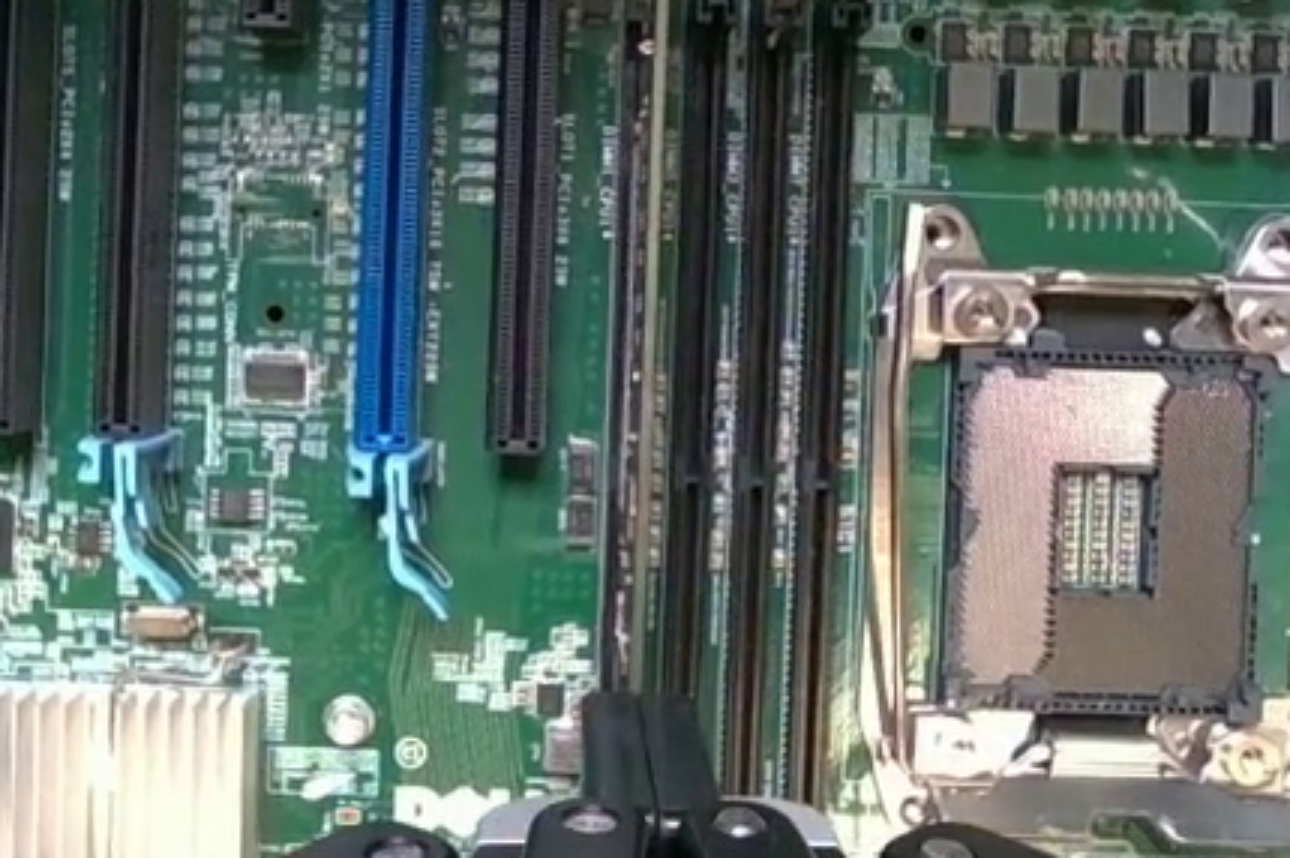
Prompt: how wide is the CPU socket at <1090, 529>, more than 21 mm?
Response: yes

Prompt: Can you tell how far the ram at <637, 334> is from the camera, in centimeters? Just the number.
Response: 19.2

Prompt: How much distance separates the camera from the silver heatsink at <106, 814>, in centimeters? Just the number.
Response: 18.6

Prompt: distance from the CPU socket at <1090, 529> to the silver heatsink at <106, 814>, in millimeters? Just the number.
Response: 165

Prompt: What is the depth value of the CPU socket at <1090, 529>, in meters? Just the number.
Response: 0.192

